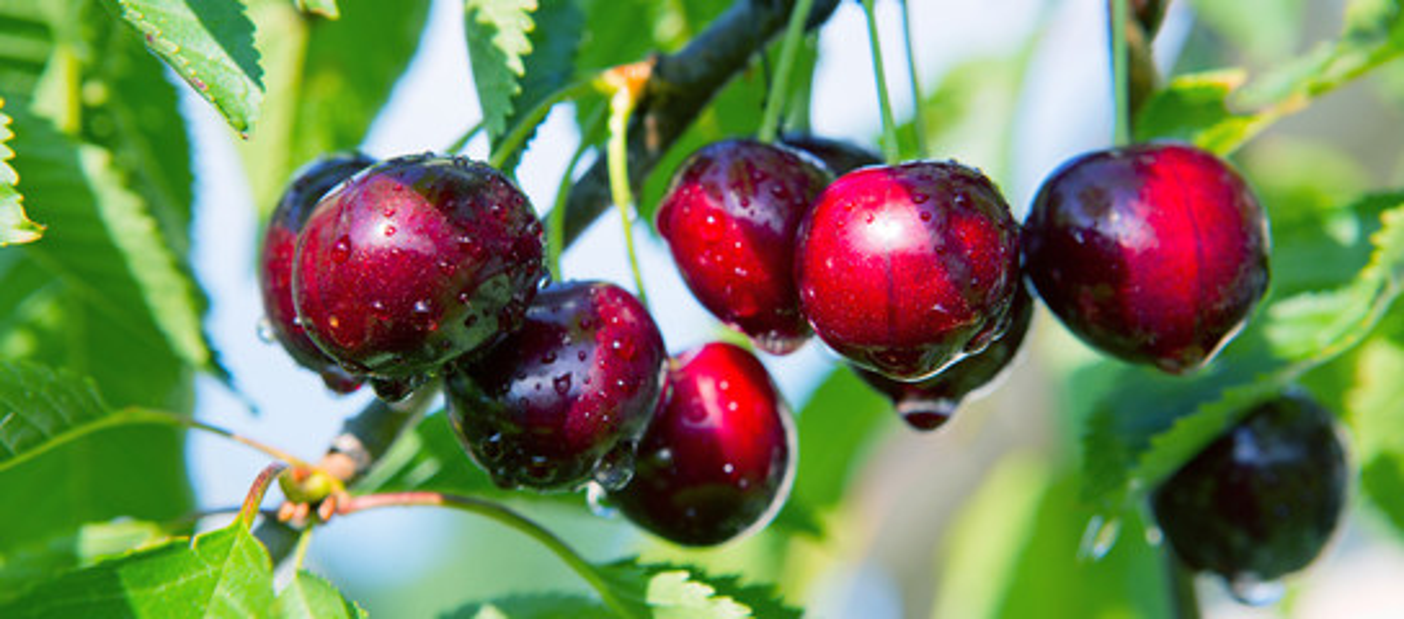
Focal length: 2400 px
Is the dark red cherry at <416, 264>'s width under 0.039 m? Answer yes or no.
Answer:
yes
How wide do my fingers need to spread to hold the cherry stem at <623, 174>?
Answer:
approx. 0.002 m
